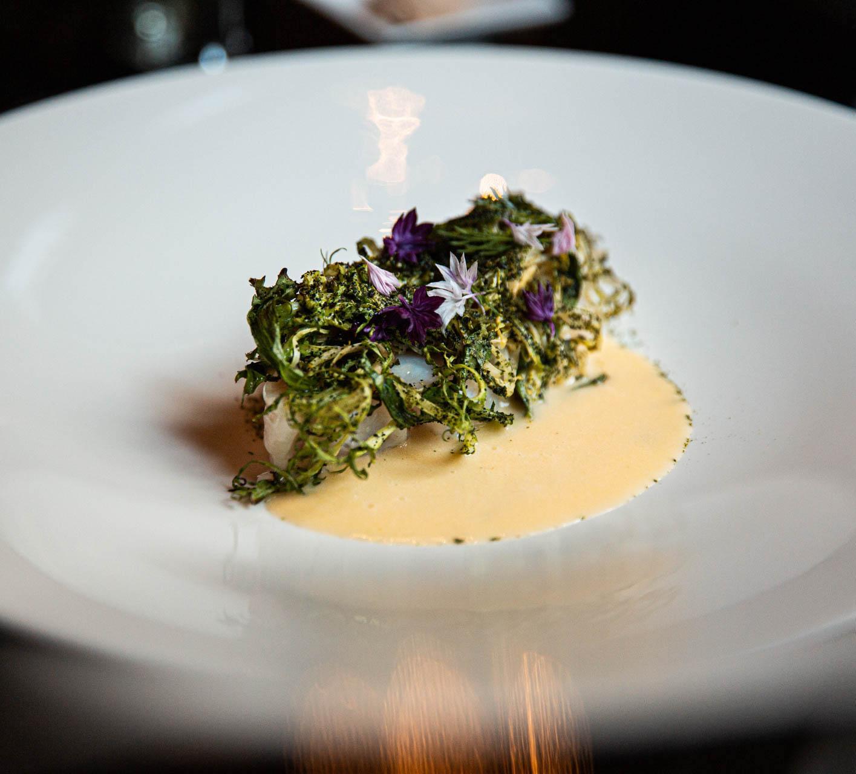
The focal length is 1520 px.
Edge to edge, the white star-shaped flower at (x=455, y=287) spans 12 millimetres.
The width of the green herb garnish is 55 millimetres.
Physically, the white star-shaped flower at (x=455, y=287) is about 19 millimetres in length.
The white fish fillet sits 355 millimetres from the camera.
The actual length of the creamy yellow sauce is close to 102 millimetres.
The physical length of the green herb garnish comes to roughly 104 millimetres.
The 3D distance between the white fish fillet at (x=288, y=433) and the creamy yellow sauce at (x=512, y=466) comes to 55 millimetres.
